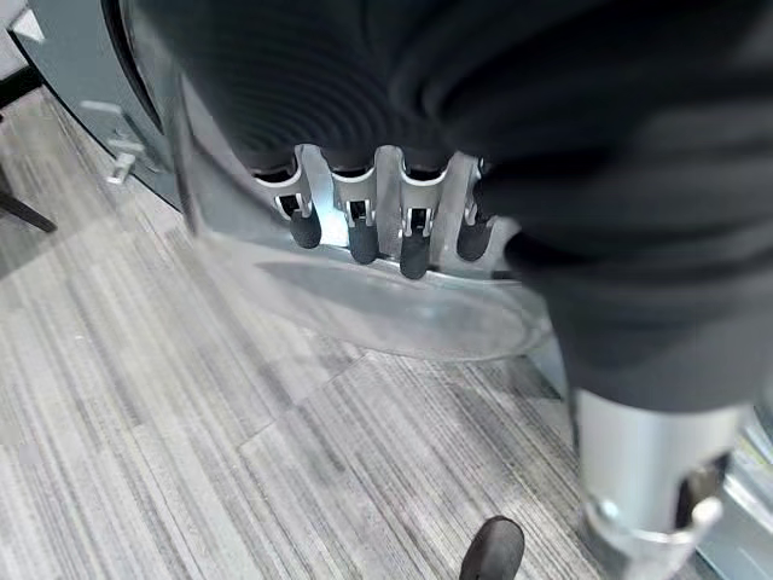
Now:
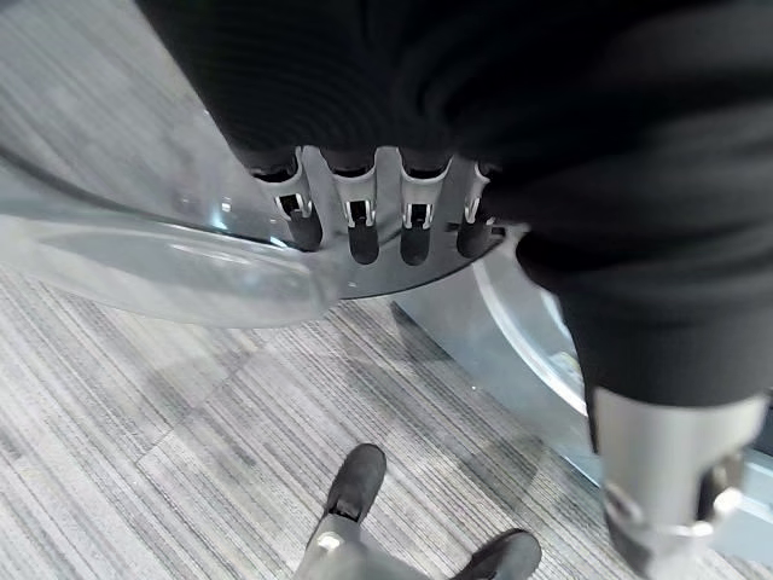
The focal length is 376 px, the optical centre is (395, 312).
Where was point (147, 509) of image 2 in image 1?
[242, 494]
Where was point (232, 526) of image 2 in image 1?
[316, 527]
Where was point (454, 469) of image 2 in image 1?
[550, 520]
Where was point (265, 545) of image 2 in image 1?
[344, 554]
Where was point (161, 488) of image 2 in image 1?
[256, 476]
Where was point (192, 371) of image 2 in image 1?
[297, 369]
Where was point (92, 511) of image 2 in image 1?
[194, 486]
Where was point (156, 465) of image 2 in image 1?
[255, 453]
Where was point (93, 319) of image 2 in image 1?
[218, 307]
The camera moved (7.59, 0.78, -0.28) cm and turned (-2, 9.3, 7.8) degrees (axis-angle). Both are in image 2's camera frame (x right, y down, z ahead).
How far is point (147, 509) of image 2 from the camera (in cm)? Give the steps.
Match in image 1: (242, 494)
Lens distortion: small
With the camera's turn undone = (242, 494) rotated by (2, -9.3, -7.8) degrees = (197, 516)
Shift in x = 197 - 147 = 50 px
Pixels from centre = 197 - 395 = -198 px
Depth = (focal length * move right - pixels from centre * move ahead) / shift = (376 * 7.59 - (-198) * (-0.28)) / 50 = (2853.84 - 55.44) / 50 = 2798.4 / 50 = 56.0 cm
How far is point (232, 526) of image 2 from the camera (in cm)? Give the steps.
Match in image 1: (316, 527)
Lens distortion: small
With the camera's turn undone = (316, 527) rotated by (2, -9.3, -7.8) degrees = (282, 531)
Shift in x = 282 - 232 = 50 px
Pixels from centre = 282 - 395 = -113 px
Depth = (focal length * move right - pixels from centre * move ahead) / shift = (376 * 7.59 - (-113) * (-0.28)) / 50 = (2853.84 - 31.64) / 50 = 2822.2 / 50 = 56.4 cm
